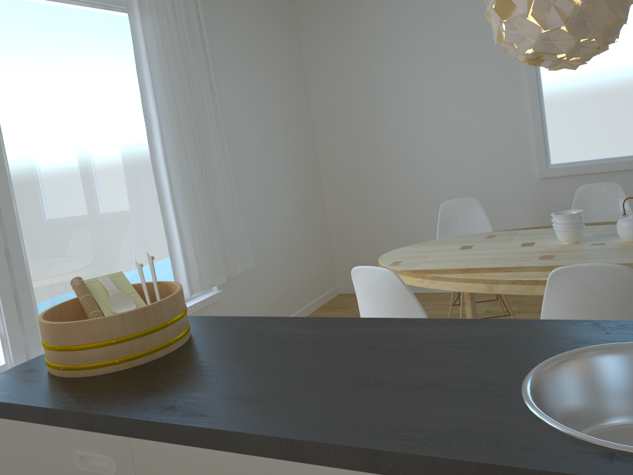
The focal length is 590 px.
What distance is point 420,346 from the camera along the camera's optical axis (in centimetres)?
132

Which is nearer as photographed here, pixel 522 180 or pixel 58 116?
pixel 58 116

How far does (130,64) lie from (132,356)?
2.55m

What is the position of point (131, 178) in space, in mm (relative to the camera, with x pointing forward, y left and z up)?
(3503, 1102, 354)

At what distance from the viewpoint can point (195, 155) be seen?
370 cm

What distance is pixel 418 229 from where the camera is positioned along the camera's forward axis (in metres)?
5.05

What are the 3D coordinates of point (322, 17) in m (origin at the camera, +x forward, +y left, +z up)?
(5.04, -0.06, 1.92)

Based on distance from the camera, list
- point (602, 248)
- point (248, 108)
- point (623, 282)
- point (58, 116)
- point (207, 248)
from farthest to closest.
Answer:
point (248, 108), point (207, 248), point (58, 116), point (602, 248), point (623, 282)

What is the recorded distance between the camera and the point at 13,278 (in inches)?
111

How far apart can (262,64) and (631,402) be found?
13.1 ft

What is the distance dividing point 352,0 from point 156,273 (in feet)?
9.34

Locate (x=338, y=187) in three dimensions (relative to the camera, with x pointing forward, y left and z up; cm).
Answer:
(532, -20, 45)

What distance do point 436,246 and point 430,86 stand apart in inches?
73.1

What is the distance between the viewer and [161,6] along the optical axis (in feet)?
11.7

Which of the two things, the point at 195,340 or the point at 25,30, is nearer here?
the point at 195,340

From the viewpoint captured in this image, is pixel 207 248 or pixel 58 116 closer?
pixel 58 116

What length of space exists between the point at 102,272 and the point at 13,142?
841mm

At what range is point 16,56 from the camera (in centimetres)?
288

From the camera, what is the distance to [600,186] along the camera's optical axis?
3712 millimetres

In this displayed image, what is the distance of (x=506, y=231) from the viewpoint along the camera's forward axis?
11.6ft

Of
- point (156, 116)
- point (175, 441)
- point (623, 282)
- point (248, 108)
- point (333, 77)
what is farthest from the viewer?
point (333, 77)

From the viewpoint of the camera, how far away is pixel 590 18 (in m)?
2.42

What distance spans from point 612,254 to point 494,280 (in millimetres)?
578
